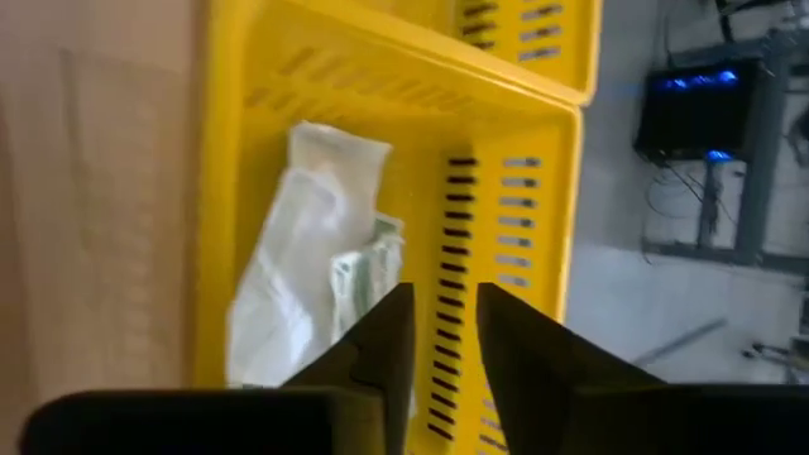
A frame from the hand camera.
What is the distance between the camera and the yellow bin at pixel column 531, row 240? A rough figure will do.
141mm.
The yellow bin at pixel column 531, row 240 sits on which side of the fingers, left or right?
Right.
